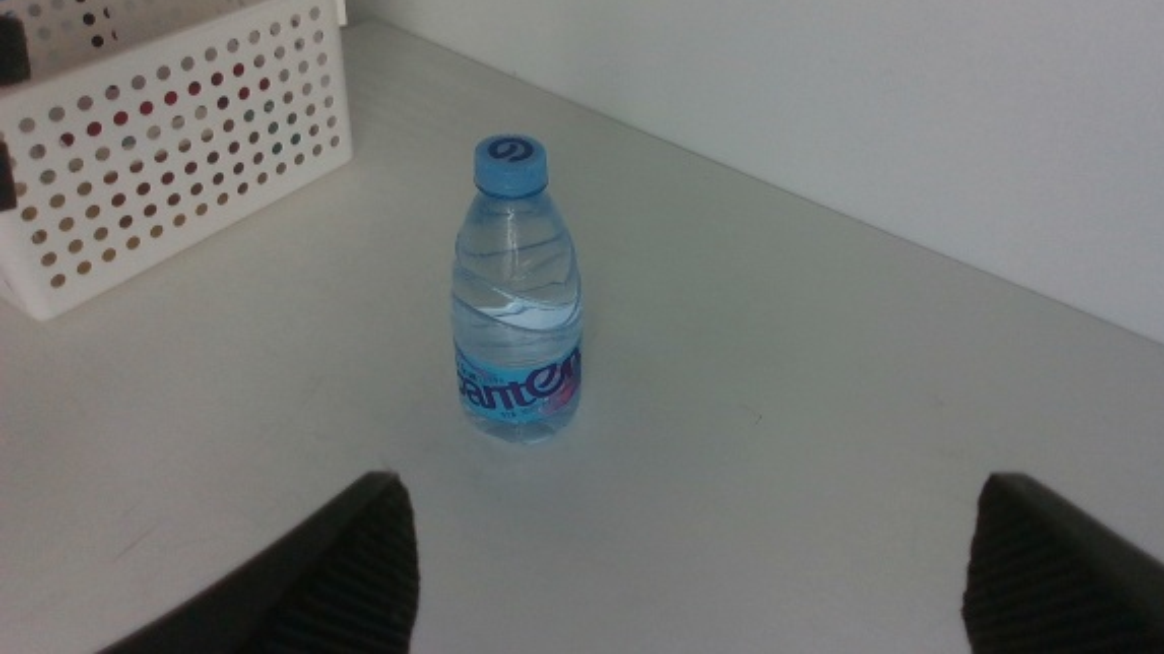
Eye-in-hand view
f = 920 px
Let me know the depth of the bottle. Answer in m. Answer: Approx. 0.413 m
Grasp planning: width of the bottle (m)? Answer: Approx. 0.060 m
Work out how far the bottle seen at x=519, y=299 is from the dustbin seen at x=173, y=126. Answer in m. Answer: Approx. 0.266 m
